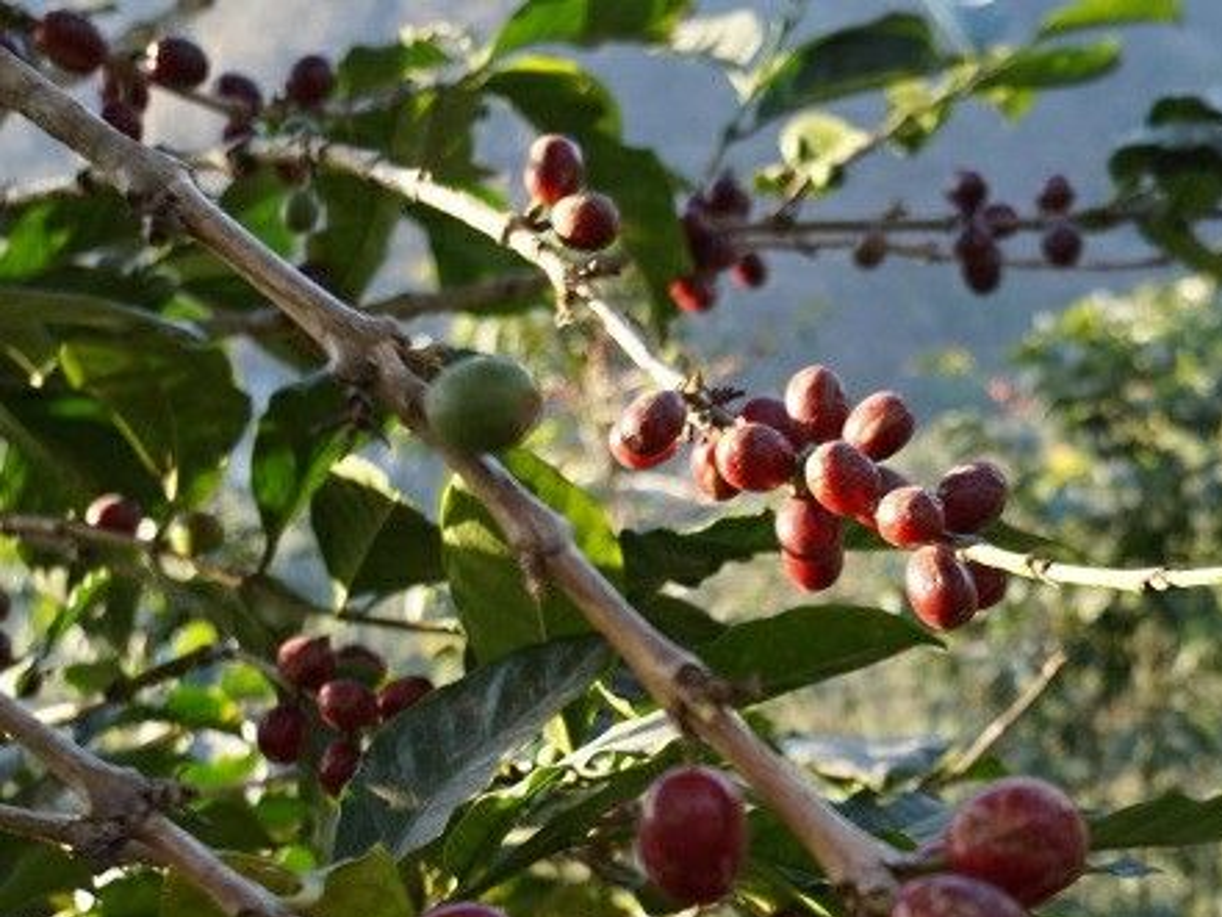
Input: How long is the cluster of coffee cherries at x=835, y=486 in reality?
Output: 6.5 cm
